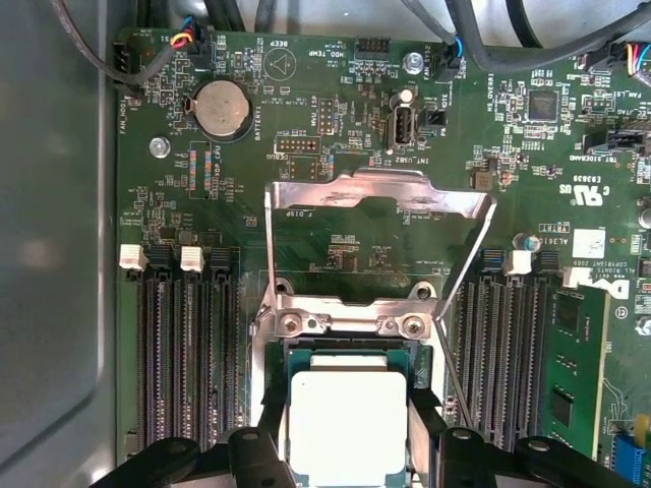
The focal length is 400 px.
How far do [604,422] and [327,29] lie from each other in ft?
0.666

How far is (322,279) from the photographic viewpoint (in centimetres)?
16.0

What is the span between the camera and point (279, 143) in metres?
0.156

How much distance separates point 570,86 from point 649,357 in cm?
11.7

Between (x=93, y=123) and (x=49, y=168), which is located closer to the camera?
(x=49, y=168)

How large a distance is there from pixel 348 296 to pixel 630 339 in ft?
0.393

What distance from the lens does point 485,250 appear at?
0.147m

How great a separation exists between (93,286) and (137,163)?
49 mm

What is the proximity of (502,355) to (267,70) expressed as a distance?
146 millimetres

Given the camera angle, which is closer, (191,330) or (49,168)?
(49,168)

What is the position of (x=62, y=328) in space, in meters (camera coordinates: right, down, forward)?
(-0.084, 0.026, 0.128)

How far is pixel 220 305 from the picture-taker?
0.512 ft

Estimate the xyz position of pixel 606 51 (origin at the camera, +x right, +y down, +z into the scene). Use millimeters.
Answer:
(105, -74, 149)

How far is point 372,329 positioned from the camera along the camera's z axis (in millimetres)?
153

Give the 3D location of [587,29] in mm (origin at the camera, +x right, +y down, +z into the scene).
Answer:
(113, -94, 171)

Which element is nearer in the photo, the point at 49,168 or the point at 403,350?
the point at 49,168

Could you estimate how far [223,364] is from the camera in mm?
158

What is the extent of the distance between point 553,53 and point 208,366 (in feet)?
0.585

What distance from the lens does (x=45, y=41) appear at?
0.115 meters

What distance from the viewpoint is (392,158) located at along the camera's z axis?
158mm

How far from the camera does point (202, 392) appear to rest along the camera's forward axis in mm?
158
